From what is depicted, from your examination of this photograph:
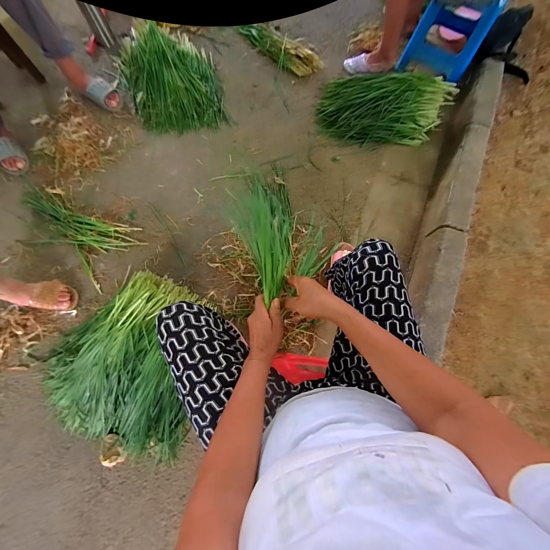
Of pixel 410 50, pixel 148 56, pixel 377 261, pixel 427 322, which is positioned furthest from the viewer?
pixel 410 50

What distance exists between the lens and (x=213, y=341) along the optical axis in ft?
1.39

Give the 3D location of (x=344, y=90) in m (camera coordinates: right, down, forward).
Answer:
(0.309, -0.824, 1.051)

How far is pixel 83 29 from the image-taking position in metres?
1.26

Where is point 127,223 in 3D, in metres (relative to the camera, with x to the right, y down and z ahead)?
(-0.566, -0.196, 0.903)

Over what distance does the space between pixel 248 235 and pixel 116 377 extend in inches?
24.15

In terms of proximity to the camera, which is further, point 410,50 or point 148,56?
point 410,50

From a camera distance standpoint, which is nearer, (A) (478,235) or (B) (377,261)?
(B) (377,261)

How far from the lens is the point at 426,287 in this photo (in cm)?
76.8

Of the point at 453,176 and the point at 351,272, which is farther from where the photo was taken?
the point at 453,176

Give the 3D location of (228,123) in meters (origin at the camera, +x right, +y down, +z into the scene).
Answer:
(-0.214, -0.691, 1.075)

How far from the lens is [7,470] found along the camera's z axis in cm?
68.5

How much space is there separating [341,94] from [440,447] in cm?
128.7

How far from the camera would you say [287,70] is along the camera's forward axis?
3.820ft

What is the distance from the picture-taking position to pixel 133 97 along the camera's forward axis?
1.06m

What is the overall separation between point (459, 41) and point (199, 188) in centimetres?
163.7

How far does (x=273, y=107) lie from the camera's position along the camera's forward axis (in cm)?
111.7

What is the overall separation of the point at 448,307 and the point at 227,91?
130.7 centimetres

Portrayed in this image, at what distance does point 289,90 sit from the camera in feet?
3.74

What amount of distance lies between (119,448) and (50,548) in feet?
0.91

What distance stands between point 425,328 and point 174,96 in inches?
52.77

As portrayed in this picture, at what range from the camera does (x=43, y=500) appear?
0.68 metres

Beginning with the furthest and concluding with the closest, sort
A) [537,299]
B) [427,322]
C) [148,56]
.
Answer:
1. [148,56]
2. [537,299]
3. [427,322]
